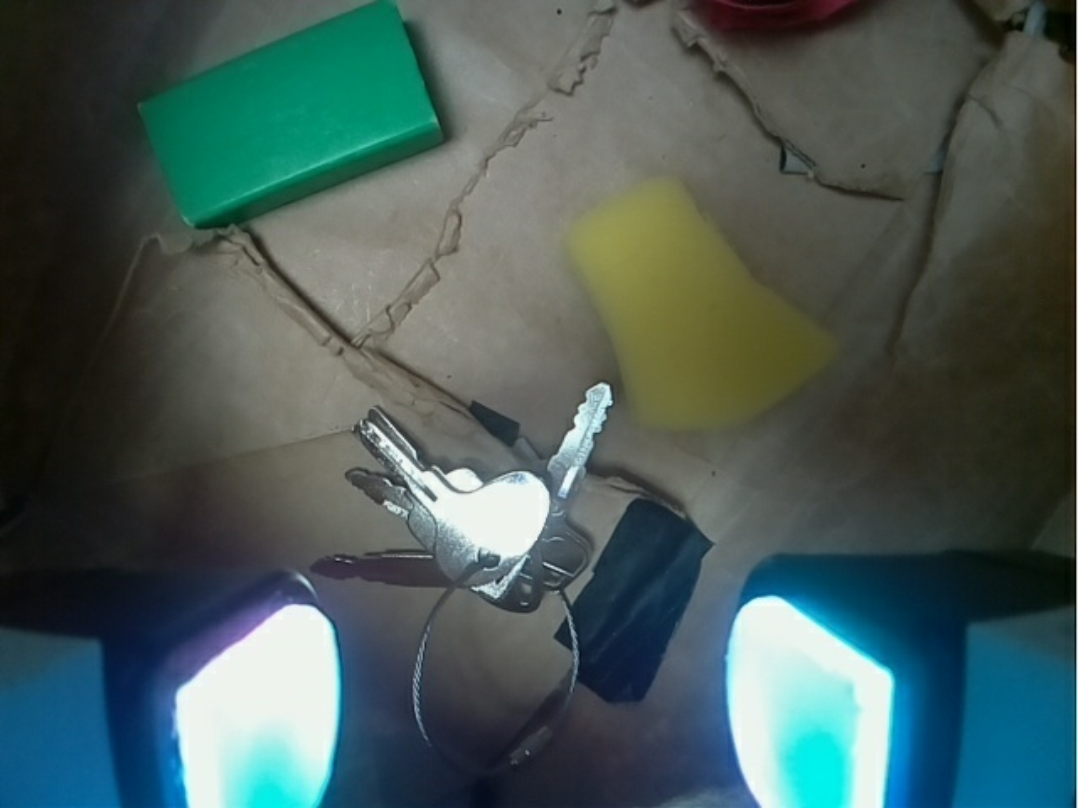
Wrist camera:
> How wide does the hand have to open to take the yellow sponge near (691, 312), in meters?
0.03 m, roughly.
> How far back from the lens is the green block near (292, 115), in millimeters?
117 mm.
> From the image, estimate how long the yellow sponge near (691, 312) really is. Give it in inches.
Around 2 in long.
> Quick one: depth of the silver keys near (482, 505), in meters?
About 0.13 m.
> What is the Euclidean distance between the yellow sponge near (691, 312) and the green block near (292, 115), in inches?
That's roughly 4 in.
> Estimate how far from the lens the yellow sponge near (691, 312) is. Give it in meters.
That's 0.11 m.
